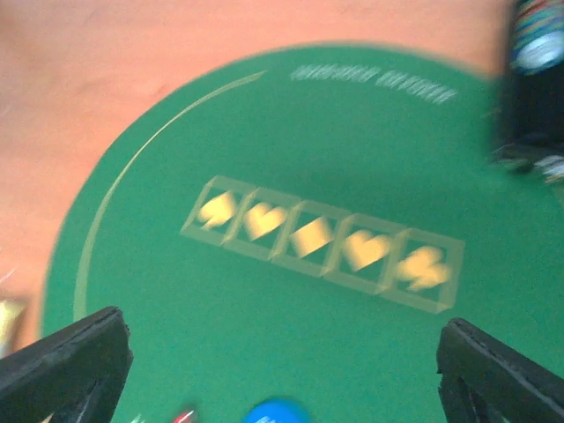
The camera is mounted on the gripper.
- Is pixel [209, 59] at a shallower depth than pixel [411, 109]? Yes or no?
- no
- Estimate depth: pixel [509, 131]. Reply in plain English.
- Estimated at 0.277 metres.
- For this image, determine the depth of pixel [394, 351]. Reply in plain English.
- Close to 0.245 metres.
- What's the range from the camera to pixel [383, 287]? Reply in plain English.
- Pixel [383, 287] sits about 0.266 metres away.
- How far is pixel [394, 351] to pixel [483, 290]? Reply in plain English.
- Close to 0.082 metres.
